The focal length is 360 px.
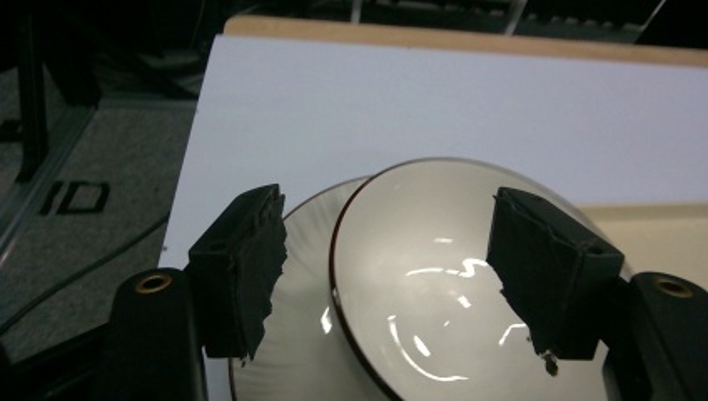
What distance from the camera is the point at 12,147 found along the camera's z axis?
45.05 inches

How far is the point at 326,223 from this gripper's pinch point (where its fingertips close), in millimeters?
88

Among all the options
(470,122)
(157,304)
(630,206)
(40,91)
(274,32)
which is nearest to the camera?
(157,304)

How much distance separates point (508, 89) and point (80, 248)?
42.65 inches

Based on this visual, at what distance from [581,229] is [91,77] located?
5.279ft

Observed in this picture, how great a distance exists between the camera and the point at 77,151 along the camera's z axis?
1.169 metres

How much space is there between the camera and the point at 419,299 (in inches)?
7.60

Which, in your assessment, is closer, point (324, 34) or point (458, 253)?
point (458, 253)

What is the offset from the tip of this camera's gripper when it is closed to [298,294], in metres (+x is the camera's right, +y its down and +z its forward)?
(-0.037, 0.039, 0.064)

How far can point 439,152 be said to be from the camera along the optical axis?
28.3 cm

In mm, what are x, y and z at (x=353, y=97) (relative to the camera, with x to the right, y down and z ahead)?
(-1, -90, 318)

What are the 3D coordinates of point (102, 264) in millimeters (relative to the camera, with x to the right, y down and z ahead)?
(-650, 165, 929)

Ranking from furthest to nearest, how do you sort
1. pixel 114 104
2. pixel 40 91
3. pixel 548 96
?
pixel 114 104 → pixel 40 91 → pixel 548 96

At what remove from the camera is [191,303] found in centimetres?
6.3

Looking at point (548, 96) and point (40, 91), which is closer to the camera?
point (548, 96)

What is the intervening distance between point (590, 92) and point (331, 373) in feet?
1.279

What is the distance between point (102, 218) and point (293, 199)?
3.401ft

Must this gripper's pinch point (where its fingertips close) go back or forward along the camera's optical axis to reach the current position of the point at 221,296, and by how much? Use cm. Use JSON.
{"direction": "back", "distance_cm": 4.3}

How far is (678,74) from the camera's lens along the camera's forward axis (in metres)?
0.441

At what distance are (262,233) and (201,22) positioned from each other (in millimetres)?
1582

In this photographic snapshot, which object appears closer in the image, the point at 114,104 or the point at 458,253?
the point at 458,253

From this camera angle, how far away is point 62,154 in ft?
3.776

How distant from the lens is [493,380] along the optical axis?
0.558ft

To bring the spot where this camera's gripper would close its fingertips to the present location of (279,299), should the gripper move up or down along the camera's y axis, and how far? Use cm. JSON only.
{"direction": "down", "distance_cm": 3.9}

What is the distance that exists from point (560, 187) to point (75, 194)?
1.252 meters

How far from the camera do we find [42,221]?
0.990 m

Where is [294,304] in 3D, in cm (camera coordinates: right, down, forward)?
(-2.9, 5.0, 17.5)
